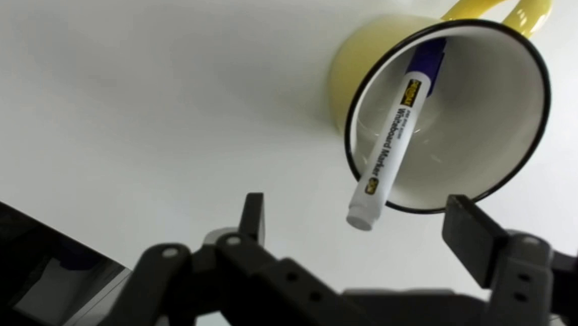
The range from the camera to the point at 425,29 is 0.160 metres.
Along the camera's viewing axis, the point at 527,181 is 0.303 metres out.
The distance separating the point at 395,139 and the point at 429,66 is roughly 0.052 metres.
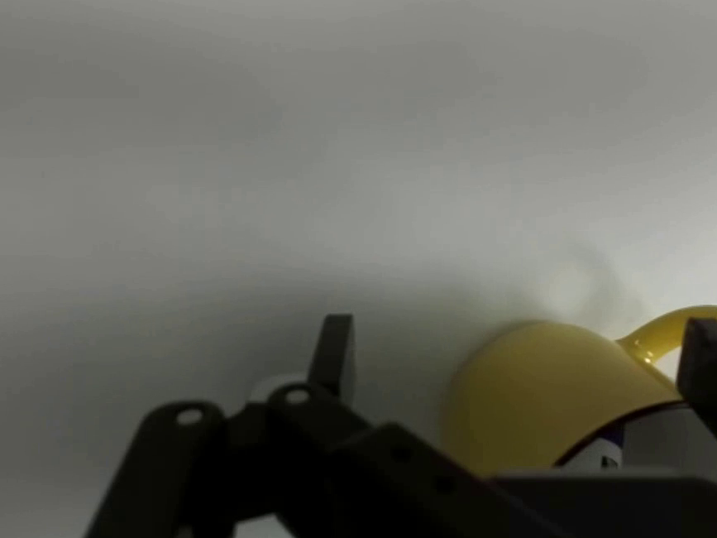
The range from the camera to the point at 562,437 is 0.172 metres.
Along the camera's viewing axis, the point at 169,412 is 0.110 metres out.
The distance separating the point at 582,361 and the point at 119,525 is roughly 0.161 metres.
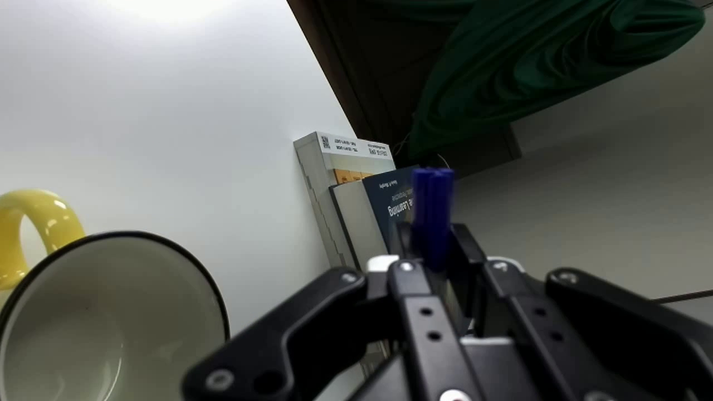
The range from the camera to the point at 55,122 is 0.254 metres.
Along the camera's viewing axis, the point at 286,210 is 0.429 metres out.
The distance separating the point at 71,313 and the point at 55,122 is roughly 0.123 metres.
